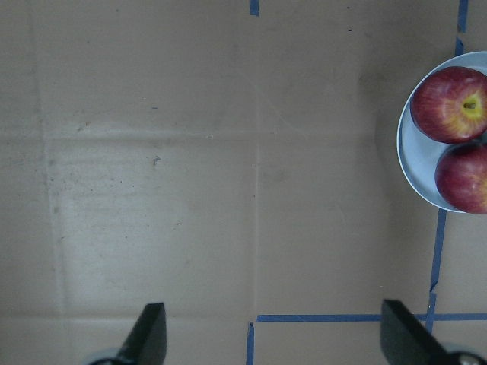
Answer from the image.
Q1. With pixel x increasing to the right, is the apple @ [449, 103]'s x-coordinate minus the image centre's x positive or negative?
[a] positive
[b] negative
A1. [a] positive

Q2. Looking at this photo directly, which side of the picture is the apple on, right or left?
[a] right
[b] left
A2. [a] right

